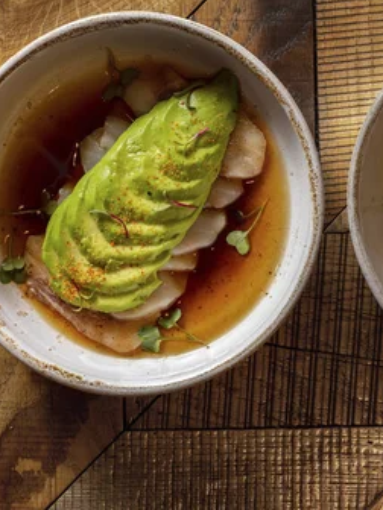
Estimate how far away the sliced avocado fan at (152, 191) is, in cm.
68.9
